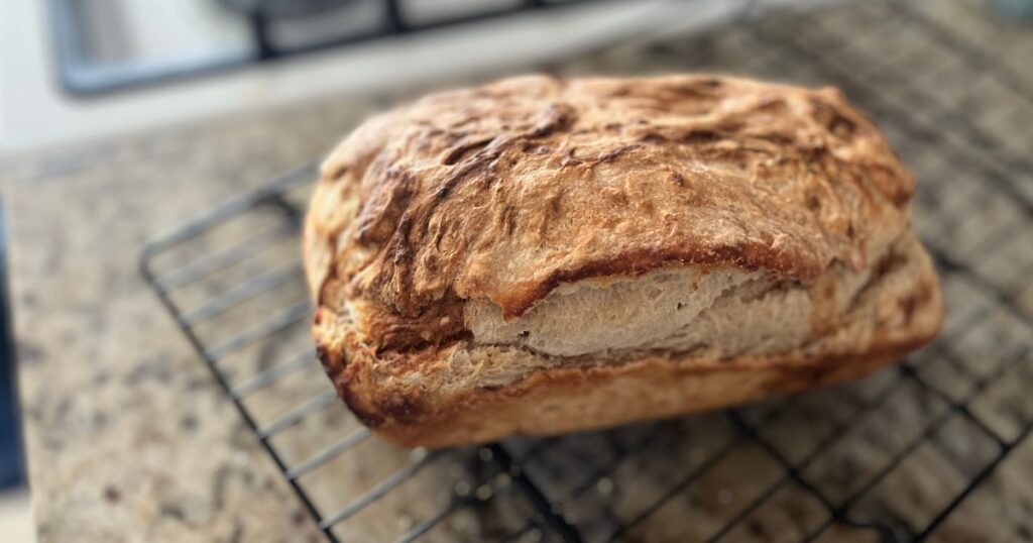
[request] The baked bread loaf seen at (608, 256) length? Report lengths in meters.
[reply] around 0.205 m
[request] Measure the width of the baked bread loaf seen at (608, 256) from the image. Report lengths in meters.
[reply] around 0.117 m
[request] Give me the range from the camera to the baked bread loaf seen at (608, 256). Report lengths in meters.
[reply] around 0.427 m
